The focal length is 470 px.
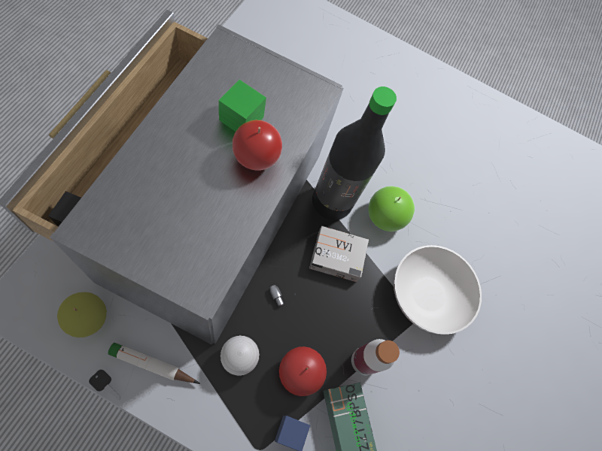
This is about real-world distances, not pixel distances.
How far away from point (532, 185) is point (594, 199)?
0.439ft

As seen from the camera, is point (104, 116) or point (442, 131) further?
point (442, 131)

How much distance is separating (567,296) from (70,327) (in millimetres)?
828

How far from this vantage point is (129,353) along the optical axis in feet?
2.229

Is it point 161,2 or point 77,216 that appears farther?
point 161,2

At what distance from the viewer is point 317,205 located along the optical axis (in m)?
0.816

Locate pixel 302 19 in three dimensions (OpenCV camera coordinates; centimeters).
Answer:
(0.4, -44.4, 100.0)

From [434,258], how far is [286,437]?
383mm

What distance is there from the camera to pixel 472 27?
2.016 meters

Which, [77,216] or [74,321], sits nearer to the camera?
[77,216]

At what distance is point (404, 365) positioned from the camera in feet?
2.466

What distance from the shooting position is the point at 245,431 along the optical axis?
2.229 feet

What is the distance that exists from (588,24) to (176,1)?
183.3 cm

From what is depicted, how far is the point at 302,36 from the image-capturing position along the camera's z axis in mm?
982

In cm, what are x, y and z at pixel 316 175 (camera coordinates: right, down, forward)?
(2.9, -9.2, 86.0)

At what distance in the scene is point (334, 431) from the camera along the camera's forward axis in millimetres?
679

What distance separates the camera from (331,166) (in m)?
0.697
